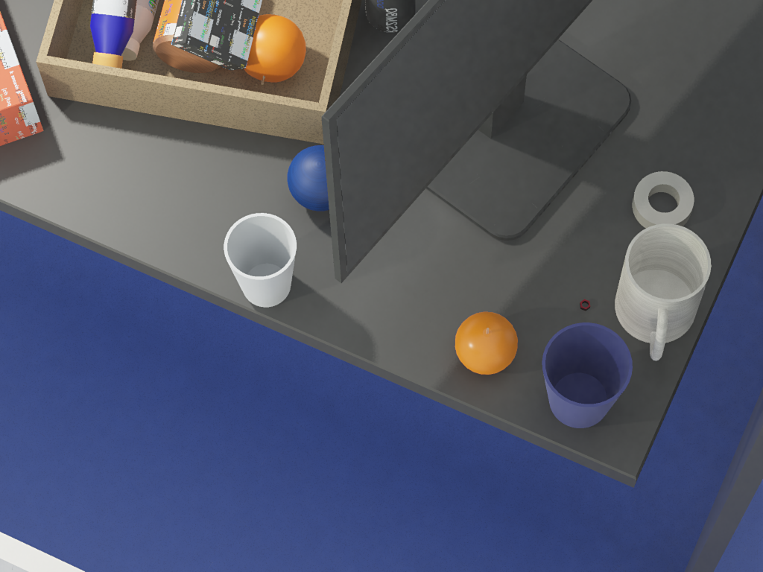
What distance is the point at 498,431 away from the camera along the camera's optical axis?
9.170 feet

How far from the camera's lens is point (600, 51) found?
221.2 centimetres

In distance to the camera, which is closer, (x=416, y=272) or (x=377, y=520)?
(x=416, y=272)

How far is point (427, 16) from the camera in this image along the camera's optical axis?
1726 mm

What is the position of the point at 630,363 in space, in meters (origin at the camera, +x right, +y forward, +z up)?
(0.234, 1.973, -0.072)

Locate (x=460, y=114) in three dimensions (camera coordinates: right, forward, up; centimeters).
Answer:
(7.4, 197.8, 16.2)

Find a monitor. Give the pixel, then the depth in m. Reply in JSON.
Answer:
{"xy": [445, 104], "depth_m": 1.920}

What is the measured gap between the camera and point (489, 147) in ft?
7.09

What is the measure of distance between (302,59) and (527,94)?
9.30 inches

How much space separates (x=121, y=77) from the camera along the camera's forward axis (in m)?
2.12

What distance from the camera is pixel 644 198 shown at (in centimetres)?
212.6

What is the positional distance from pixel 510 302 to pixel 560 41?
0.975 feet

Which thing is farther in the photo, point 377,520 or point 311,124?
point 377,520

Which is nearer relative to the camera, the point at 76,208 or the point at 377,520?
the point at 76,208

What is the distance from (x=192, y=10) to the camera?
82.38 inches

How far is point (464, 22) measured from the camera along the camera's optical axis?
1.82 metres

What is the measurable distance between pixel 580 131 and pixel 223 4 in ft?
1.27

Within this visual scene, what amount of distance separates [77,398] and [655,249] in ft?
3.38
